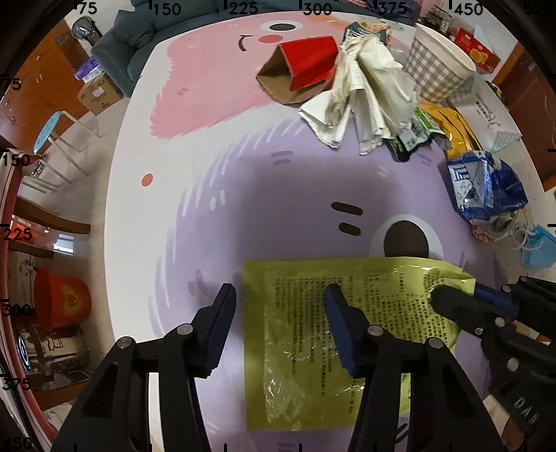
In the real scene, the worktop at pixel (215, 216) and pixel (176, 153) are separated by 7 centimetres, point to point.
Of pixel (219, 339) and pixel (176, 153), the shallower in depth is pixel (219, 339).
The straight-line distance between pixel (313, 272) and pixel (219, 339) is 6 centimetres.
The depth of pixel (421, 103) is 15 centimetres.
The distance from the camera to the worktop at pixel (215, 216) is 13 centimetres.
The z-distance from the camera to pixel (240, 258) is 12 centimetres.
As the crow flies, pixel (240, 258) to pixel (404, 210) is 11 centimetres.
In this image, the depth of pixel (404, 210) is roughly 12 centimetres.
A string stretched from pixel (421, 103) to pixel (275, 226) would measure 20 centimetres.
